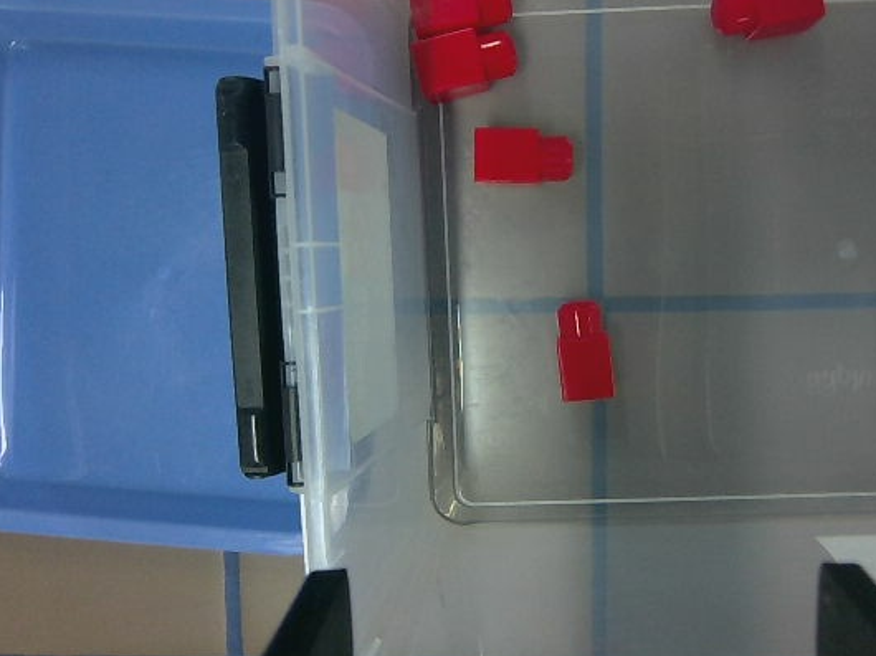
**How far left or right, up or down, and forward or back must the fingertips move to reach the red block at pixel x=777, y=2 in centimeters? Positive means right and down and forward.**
(12.8, -19.6, 29.1)

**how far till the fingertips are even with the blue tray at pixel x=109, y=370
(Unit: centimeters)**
32.7

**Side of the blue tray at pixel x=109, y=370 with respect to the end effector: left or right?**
left

